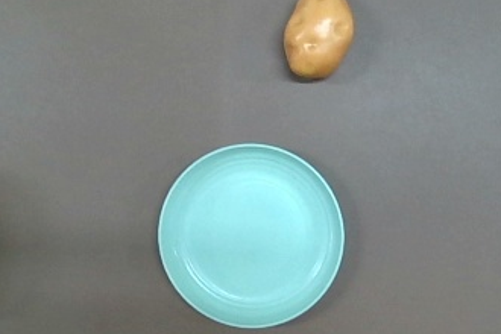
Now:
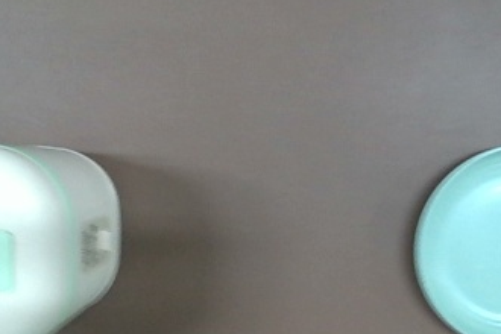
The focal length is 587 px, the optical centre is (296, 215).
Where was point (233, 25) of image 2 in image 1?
[1, 38]
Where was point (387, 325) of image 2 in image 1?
[144, 305]
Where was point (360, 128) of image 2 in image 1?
[114, 129]
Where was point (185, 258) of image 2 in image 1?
out of view
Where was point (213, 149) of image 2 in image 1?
out of view
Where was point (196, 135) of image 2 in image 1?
out of view
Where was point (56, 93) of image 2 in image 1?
out of view
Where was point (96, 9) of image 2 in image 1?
out of view
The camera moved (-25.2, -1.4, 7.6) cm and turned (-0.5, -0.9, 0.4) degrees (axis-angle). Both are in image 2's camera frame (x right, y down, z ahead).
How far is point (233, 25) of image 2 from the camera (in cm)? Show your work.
In image 1: (1, 38)
Lens distortion: small
With the camera's turn undone = (1, 38) rotated by (0.5, 0.9, -0.4) degrees = (10, 36)
Disparity in x = 10 - 233 = -223 px
Pixels from centre = 10 - 296 = -286 px
Depth = (focal length * move right - pixels from centre * move ahead) / disparity = (587 * (-25.2) - (-286) * 7.6) / (-223) = (-14792.4 - (-2173.6)) / (-223) = -12618.8 / (-223) = 56.6 cm
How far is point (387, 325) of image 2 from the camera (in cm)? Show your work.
In image 1: (144, 305)
Lens distortion: small
With the camera's turn undone = (144, 305) rotated by (0.5, 0.9, -0.4) degrees = (155, 300)
Disparity in x = 155 - 387 = -232 px
Pixels from centre = 155 - 296 = -141 px
Depth = (focal length * move right - pixels from centre * move ahead) / disparity = (587 * (-25.2) - (-141) * 7.6) / (-232) = (-14792.4 - (-1071.6)) / (-232) = -13720.8 / (-232) = 59.1 cm
